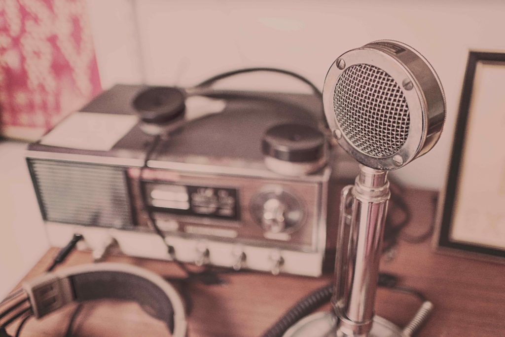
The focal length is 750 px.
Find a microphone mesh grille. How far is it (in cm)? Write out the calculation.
Position in the image: (372, 110)
Edge pixels: (351, 65), (391, 154)
Span in the image = √((391 − 351)² + (154 − 65)²) = 98 px
Real span ≈ 6.4 cm
Distance from the camera = focal length × real span / span in the image = 750 × 6.4 / 98 = 49.0 cm
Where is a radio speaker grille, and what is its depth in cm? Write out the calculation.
Position in the image: (82, 193)
Edge pixels: (32, 177), (130, 209)
Span in the image = √((130 − 32)² + (209 − 177)²) = 103 px
Real span ≈ 9.5 cm
Distance from the camera = focal length × real span / span in the image = 750 × 9.5 / 103 = 69.2 cm
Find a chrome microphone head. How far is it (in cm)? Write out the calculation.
Position in the image: (384, 104)
Edge pixels: (358, 48), (411, 160)
Span in the image = √((411 − 358)² + (160 − 48)²) = 124 px
Real span ≈ 8.1 cm
Distance from the camera = focal length × real span / span in the image = 750 × 8.1 / 124 = 49.0 cm
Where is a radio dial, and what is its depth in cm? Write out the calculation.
Position in the image: (277, 211)
Edge pixels: (252, 203), (301, 219)
Span in the image = √((301 − 252)² + (219 − 203)²) = 52 px
Real span ≈ 4.5 cm
Distance from the camera = focal length × real span / span in the image = 750 × 4.5 / 52 = 64.9 cm
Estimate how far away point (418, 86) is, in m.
0.47
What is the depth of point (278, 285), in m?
0.68
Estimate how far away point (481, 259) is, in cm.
70.0
